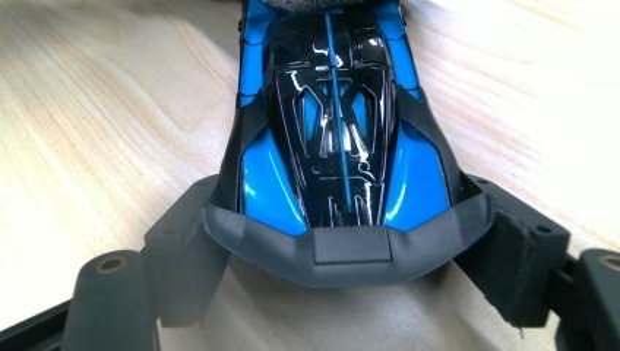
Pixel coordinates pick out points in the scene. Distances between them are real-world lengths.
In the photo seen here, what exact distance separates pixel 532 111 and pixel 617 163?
33 millimetres

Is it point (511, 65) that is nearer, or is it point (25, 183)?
point (25, 183)

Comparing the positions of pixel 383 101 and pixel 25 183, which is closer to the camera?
pixel 383 101

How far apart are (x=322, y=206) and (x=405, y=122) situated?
3.2 centimetres

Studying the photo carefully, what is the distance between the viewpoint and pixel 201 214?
7.0cm

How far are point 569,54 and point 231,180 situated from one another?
0.543 ft

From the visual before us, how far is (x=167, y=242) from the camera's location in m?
0.061

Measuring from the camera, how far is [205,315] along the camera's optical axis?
93 millimetres

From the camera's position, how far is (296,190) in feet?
0.243

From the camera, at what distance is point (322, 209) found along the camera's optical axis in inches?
2.83

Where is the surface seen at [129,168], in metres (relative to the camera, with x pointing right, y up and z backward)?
(-0.068, 0.002, -0.119)

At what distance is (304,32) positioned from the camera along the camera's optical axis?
0.298 ft

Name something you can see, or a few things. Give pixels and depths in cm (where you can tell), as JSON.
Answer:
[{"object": "car", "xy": [337, 146], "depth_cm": 7.7}, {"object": "grey cloth", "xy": [322, 3]}]

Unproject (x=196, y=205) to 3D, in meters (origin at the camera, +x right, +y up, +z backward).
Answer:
(-0.026, -0.007, -0.074)

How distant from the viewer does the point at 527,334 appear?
81 millimetres

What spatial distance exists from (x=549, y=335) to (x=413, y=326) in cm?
3.2

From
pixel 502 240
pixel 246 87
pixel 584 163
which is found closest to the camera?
pixel 502 240

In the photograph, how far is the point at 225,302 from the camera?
95mm
